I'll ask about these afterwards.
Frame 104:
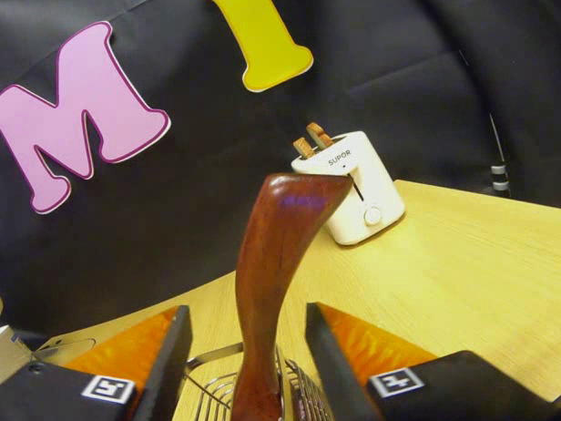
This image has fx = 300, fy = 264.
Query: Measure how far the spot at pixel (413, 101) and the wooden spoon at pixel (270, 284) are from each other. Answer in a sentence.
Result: A string stretched from the spot at pixel (413, 101) to the wooden spoon at pixel (270, 284) would measure 618 mm.
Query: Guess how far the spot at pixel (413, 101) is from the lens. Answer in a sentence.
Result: Relative to the camera, the spot at pixel (413, 101) sits at a depth of 547 mm.
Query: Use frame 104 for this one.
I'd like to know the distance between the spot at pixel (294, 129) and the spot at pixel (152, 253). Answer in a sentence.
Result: Going straight from the spot at pixel (294, 129) to the spot at pixel (152, 253) covers 422 mm.
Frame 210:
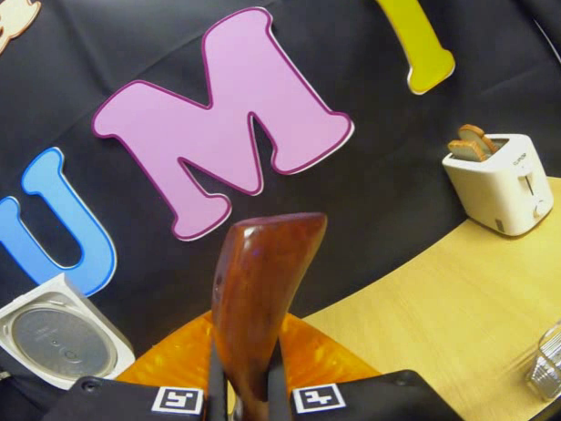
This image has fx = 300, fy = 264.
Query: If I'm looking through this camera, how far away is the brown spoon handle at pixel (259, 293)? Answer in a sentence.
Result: Along the camera's viewing axis, the brown spoon handle at pixel (259, 293) is 82 mm out.
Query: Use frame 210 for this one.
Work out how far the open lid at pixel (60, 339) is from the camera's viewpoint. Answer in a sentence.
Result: The open lid at pixel (60, 339) lies at roughly 346 mm from the camera.
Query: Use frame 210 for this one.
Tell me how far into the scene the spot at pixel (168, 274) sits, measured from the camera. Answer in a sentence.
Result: In camera coordinates, the spot at pixel (168, 274) has a depth of 519 mm.
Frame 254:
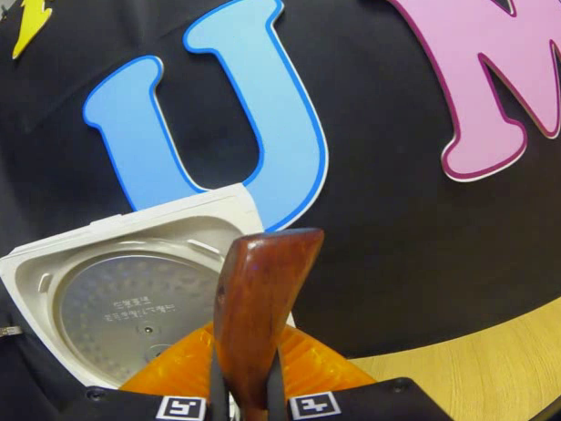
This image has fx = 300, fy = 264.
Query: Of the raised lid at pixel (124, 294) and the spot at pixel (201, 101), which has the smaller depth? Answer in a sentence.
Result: Weighing the raised lid at pixel (124, 294) against the spot at pixel (201, 101) for camera distance, the nearer is the raised lid at pixel (124, 294).
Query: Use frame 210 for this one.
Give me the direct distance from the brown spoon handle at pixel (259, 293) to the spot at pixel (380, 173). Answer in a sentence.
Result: The distance from the brown spoon handle at pixel (259, 293) to the spot at pixel (380, 173) is 493 mm.
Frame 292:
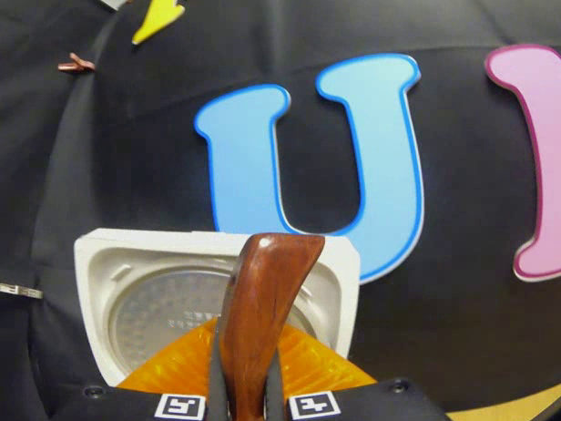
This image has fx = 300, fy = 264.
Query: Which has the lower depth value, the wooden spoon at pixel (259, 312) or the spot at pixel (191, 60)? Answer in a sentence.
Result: For the wooden spoon at pixel (259, 312) versus the spot at pixel (191, 60), closer to the camera is the wooden spoon at pixel (259, 312).
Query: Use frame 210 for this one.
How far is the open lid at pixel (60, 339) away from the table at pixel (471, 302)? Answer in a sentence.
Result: The direct distance between the open lid at pixel (60, 339) and the table at pixel (471, 302) works out to 694 mm.
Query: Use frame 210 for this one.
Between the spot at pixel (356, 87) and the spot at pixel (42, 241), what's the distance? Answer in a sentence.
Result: The distance from the spot at pixel (356, 87) to the spot at pixel (42, 241) is 691 mm.
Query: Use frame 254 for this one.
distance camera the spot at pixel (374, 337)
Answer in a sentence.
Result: The spot at pixel (374, 337) has a depth from the camera of 389 mm.
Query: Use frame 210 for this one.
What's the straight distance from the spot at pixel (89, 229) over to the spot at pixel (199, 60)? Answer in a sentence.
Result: The spot at pixel (89, 229) and the spot at pixel (199, 60) sit about 395 mm from each other.
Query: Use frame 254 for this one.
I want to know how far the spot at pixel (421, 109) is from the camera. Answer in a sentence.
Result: The z-distance from the camera to the spot at pixel (421, 109) is 275 mm.
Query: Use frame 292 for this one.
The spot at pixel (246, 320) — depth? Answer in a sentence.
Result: Along the camera's viewing axis, the spot at pixel (246, 320) is 96 mm out.
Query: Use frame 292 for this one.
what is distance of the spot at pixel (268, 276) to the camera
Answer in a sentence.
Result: The z-distance from the camera to the spot at pixel (268, 276) is 100 mm.
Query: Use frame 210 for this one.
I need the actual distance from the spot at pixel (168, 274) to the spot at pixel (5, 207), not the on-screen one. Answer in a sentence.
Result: Measured point to point, the spot at pixel (168, 274) and the spot at pixel (5, 207) are 397 mm apart.
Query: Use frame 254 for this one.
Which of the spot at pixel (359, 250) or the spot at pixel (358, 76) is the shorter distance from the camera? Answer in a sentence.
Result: Of the spot at pixel (359, 250) and the spot at pixel (358, 76), nearest the camera position is the spot at pixel (358, 76).
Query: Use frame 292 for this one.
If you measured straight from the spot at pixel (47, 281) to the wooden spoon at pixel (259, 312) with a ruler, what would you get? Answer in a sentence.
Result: The straight-line distance between the spot at pixel (47, 281) and the wooden spoon at pixel (259, 312) is 665 mm.
